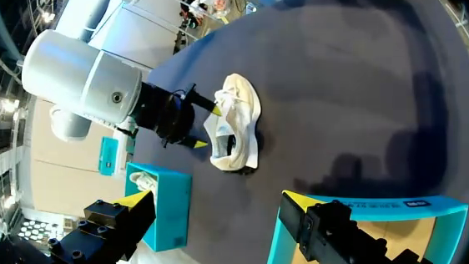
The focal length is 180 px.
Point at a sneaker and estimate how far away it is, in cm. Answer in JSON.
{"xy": [231, 130], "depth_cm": 42.5}
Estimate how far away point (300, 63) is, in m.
0.421
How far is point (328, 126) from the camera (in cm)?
34.6
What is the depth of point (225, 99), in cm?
44.3
